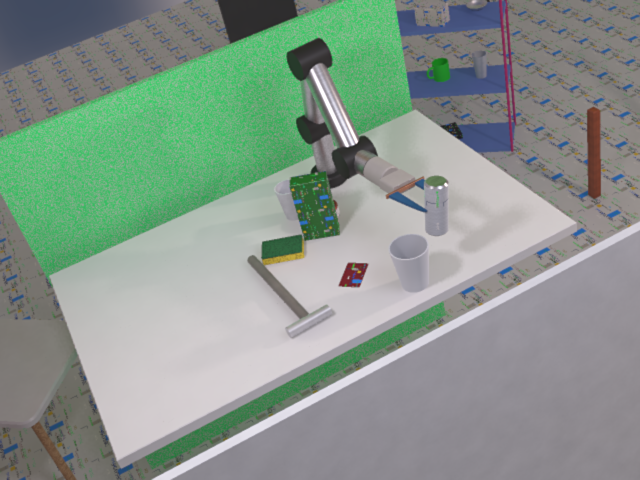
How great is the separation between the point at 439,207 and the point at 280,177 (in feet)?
2.272

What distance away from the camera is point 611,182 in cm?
355.0

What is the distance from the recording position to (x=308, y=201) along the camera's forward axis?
6.823 ft

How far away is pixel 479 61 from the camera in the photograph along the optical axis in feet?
12.248

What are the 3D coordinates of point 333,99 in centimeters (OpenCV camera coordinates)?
(3.3, -34.4, 205.1)

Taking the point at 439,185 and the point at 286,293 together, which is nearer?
the point at 439,185

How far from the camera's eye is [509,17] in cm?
493.3

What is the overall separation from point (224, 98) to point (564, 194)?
1.817m

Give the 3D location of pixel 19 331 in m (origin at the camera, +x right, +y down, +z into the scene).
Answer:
(-1.026, 0.312, 2.861)

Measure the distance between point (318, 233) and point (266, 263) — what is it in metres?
0.155

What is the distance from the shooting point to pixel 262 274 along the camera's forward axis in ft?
6.739

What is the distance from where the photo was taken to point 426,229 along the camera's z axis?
6.224 ft

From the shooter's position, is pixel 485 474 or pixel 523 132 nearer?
pixel 485 474

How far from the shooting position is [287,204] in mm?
2197

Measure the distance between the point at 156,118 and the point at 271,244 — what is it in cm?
47.1

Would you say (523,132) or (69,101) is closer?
(523,132)

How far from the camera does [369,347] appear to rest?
120.03 inches

